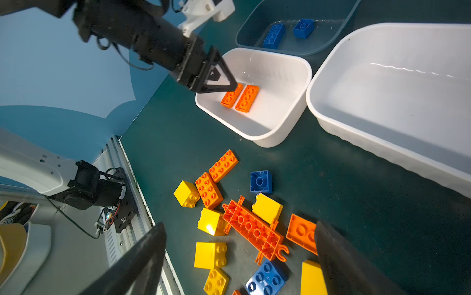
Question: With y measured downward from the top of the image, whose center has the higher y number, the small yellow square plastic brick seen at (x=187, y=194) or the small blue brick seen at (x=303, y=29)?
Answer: the small yellow square plastic brick

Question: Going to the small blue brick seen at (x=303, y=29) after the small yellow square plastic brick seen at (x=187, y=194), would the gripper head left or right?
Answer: right

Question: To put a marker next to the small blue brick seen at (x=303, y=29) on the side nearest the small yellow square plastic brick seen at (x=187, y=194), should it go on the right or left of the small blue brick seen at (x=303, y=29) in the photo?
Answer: left

